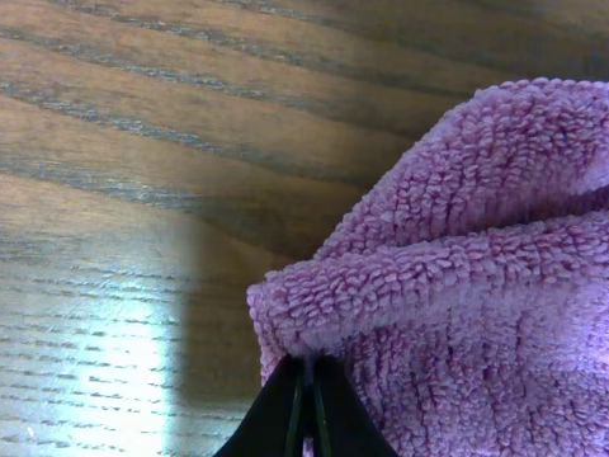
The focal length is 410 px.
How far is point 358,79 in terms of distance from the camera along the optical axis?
0.096 metres

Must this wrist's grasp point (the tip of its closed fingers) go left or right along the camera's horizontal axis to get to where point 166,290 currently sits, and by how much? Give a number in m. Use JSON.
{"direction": "left", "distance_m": 0.032}

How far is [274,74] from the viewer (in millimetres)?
95

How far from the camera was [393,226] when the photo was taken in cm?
8.6

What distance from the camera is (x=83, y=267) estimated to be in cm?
9.5

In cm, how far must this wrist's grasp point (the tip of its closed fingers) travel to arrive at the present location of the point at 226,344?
1.9

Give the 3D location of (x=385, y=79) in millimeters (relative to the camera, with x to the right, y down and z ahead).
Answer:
(19, -35, 96)

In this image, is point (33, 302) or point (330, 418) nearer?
point (330, 418)

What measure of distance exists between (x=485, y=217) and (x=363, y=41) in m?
0.049

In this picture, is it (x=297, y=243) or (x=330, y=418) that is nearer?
(x=330, y=418)

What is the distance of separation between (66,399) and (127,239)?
0.041m

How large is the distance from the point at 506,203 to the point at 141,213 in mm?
81

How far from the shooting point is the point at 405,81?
97 millimetres

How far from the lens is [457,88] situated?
9.7 centimetres

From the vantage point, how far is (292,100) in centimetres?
9.5

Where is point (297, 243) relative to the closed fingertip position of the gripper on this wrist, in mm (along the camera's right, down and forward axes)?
(-1, -30, 3)

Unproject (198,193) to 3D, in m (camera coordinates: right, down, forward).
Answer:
(-0.024, -0.008, 0.096)

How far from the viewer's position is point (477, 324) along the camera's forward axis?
0.088 metres

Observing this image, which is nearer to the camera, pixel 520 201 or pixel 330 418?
pixel 330 418

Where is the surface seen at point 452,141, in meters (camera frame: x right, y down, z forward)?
(0.030, -0.018, 0.084)

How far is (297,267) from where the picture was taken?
85 mm

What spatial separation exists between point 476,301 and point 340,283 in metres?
0.029

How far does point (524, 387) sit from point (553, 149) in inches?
2.09

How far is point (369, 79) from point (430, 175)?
0.029 metres
